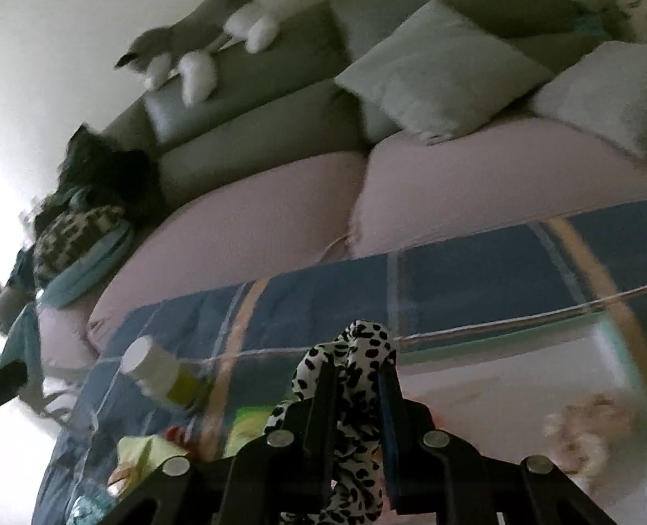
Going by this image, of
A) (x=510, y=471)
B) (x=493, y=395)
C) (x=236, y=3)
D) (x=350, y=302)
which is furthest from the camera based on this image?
(x=236, y=3)

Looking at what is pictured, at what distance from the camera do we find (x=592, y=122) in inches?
17.36

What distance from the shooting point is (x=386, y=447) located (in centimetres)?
7.4

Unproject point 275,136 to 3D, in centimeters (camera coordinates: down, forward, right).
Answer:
(-37.2, 94.6, -14.4)

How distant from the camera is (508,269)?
0.332 metres

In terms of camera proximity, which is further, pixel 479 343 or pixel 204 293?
pixel 204 293

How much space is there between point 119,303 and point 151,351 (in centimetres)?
51.6

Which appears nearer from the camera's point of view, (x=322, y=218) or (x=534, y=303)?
(x=534, y=303)

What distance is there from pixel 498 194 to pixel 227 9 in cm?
100.3

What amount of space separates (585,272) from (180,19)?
1432mm

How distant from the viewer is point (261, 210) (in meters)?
0.718

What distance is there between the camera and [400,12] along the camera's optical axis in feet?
2.542

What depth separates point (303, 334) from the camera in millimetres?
373

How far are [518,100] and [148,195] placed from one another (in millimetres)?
1180

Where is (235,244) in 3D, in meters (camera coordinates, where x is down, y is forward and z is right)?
(-0.035, 0.645, -0.170)

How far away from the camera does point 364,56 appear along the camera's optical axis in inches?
30.41

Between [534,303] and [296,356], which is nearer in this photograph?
[534,303]

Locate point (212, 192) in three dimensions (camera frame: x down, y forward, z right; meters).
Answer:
(-0.224, 1.025, -0.353)

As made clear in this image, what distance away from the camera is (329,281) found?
43.4 centimetres

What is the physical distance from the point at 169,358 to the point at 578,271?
45.1 cm

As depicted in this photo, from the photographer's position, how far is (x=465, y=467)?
0.201ft

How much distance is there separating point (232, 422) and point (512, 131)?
701mm

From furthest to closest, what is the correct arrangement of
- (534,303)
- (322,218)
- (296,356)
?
(322,218) > (296,356) > (534,303)
